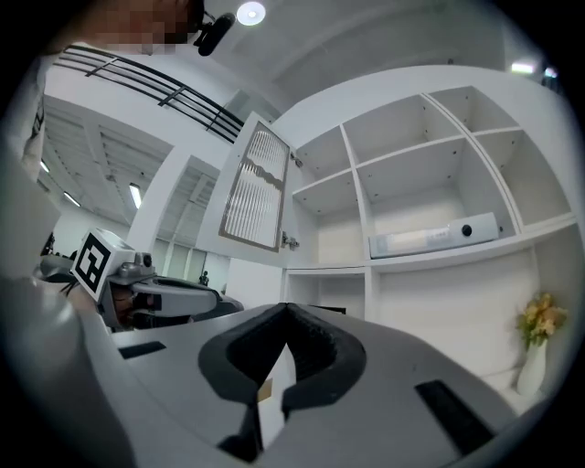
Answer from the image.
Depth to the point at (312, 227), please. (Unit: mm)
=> 671 millimeters
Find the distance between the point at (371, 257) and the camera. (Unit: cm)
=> 31.3 centimeters
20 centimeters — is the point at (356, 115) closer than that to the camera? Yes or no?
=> no
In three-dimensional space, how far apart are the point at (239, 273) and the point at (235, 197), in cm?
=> 96.4 centimeters
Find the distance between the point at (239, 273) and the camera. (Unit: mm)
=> 1173 millimeters
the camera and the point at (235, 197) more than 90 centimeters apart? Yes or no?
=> no
